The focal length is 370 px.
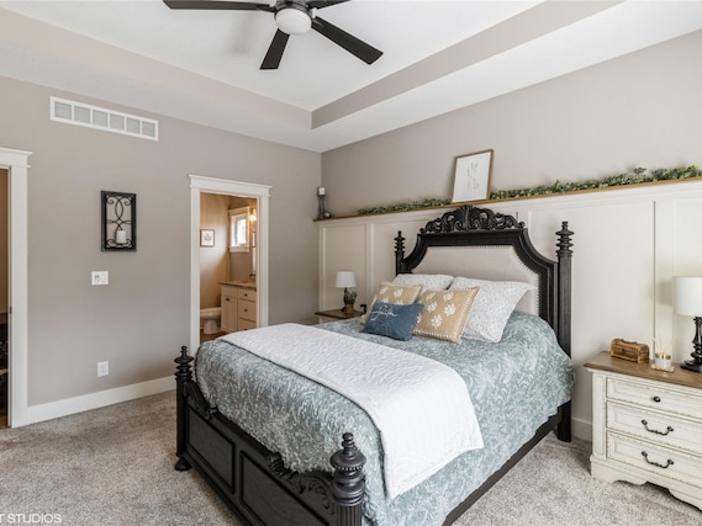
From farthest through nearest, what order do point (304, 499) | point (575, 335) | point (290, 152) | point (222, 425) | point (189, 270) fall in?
point (290, 152) → point (189, 270) → point (575, 335) → point (222, 425) → point (304, 499)

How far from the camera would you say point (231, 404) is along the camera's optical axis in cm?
204

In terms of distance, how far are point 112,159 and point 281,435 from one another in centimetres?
318

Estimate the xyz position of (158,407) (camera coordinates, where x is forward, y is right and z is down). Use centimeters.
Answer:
(348, -177, 133)

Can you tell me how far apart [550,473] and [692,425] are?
824 millimetres

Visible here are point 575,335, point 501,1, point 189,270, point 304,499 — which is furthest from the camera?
point 189,270

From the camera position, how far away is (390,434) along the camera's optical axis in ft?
4.70

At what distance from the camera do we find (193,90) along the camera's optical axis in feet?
11.1

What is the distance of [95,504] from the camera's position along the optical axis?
6.99 feet

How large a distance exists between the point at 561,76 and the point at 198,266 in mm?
3847

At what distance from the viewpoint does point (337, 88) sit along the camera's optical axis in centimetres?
367

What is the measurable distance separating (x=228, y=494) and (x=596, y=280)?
2.84m

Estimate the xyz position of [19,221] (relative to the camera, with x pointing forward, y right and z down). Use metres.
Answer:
(3.09, -2.69, -0.34)

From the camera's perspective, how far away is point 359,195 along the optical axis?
15.5 ft

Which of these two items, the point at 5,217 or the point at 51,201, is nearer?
the point at 51,201

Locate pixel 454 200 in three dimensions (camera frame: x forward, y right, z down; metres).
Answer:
(3.67, 1.02, -0.62)

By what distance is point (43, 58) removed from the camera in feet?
9.06

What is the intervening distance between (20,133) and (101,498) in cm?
288

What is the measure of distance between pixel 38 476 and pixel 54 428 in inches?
31.0

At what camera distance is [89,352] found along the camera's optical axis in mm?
3457

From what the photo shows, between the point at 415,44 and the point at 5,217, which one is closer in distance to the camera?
the point at 415,44

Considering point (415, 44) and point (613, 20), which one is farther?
point (415, 44)

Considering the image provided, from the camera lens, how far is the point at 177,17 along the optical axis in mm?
2612
